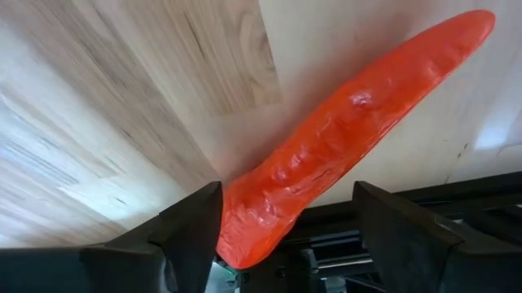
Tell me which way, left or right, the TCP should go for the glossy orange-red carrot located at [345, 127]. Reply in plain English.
Relative to the gripper, the glossy orange-red carrot located at [345, 127] is on the right.
